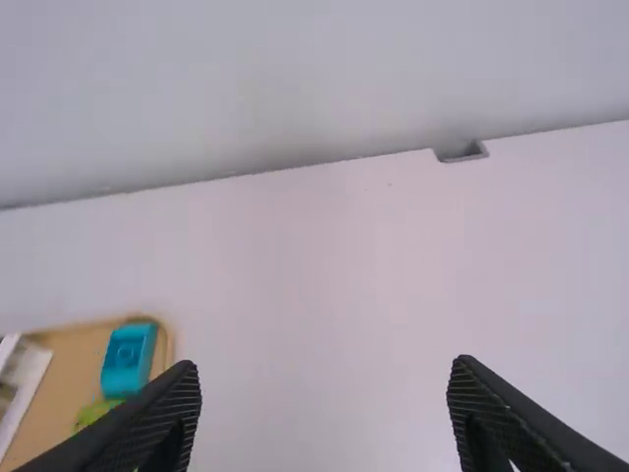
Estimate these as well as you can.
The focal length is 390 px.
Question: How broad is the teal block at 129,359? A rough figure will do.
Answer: 0.04 metres

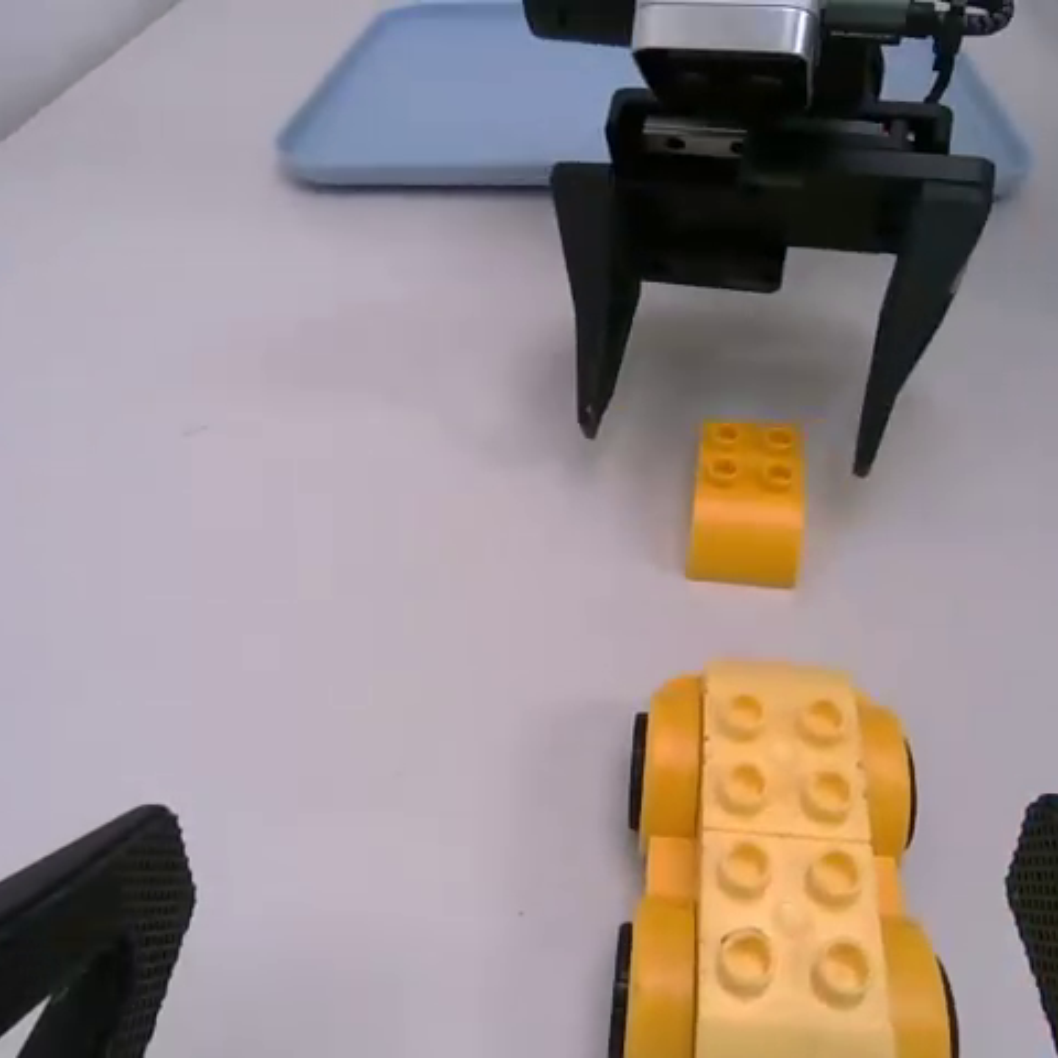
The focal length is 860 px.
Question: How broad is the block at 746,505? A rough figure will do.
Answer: 0.03 metres

